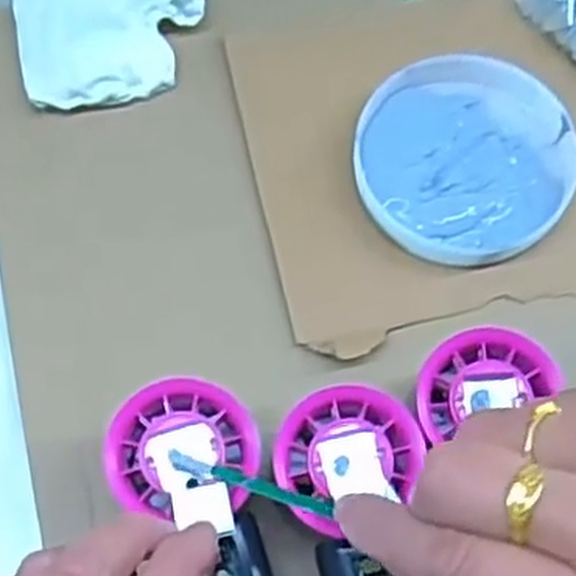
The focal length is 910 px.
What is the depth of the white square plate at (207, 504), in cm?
33.1
